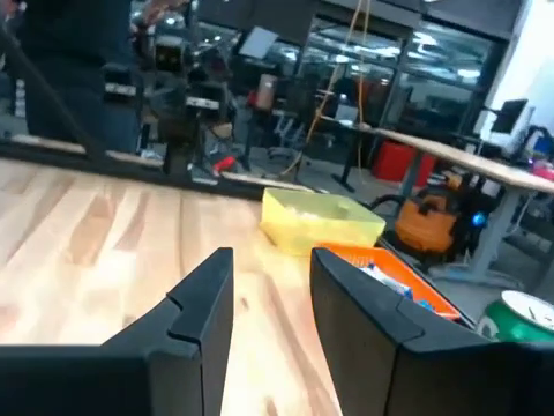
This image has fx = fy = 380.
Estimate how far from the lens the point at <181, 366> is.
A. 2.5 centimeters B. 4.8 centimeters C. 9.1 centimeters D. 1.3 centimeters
B
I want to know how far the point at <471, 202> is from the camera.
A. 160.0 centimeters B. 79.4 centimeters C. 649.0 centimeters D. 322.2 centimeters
D
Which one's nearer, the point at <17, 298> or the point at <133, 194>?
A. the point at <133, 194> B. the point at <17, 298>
B
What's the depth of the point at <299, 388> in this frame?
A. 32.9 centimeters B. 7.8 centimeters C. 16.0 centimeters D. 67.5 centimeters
A
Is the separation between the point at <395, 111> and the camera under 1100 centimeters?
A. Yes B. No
A
